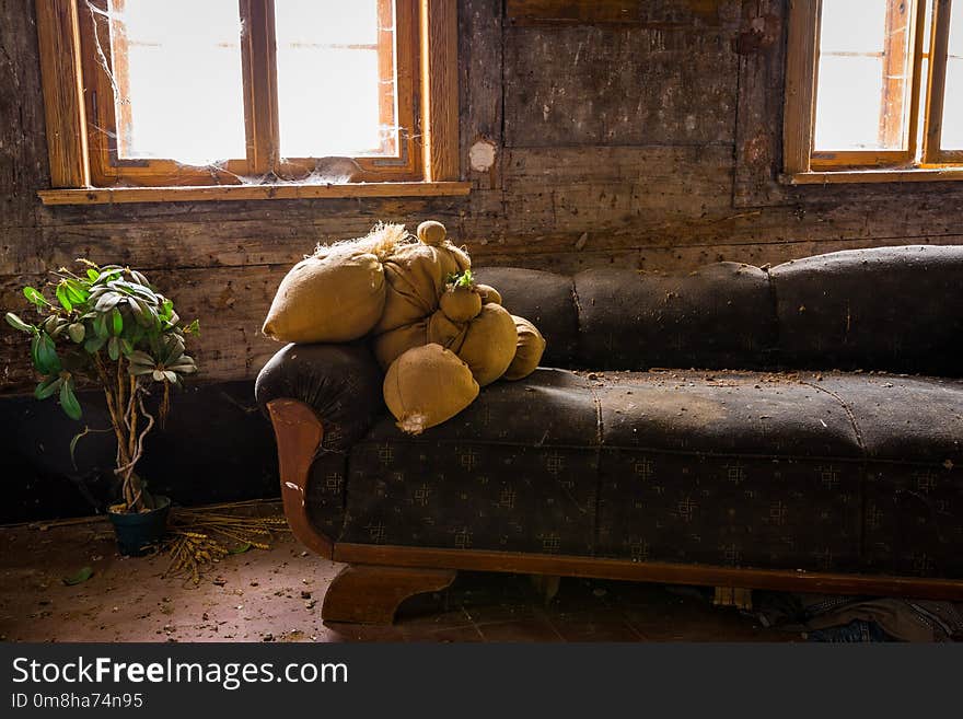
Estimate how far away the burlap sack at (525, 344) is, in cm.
227.9
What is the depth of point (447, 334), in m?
2.101
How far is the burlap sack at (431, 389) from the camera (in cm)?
197.2
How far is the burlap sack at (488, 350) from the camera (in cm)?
211.1
